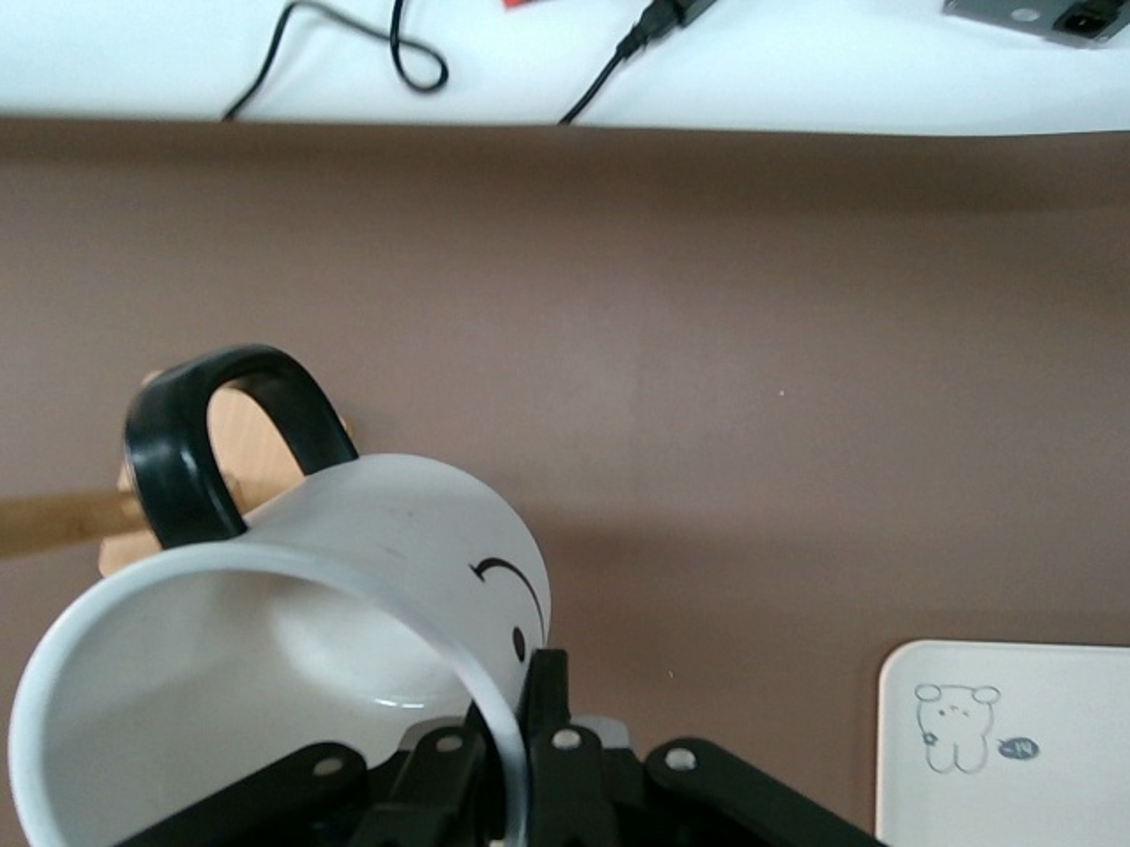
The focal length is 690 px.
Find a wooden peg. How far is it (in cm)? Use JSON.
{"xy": [53, 526], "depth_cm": 32.6}
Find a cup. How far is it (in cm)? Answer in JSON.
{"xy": [316, 599], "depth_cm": 19.7}
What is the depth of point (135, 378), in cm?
51.9
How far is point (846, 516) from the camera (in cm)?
49.7
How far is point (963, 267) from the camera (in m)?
0.50
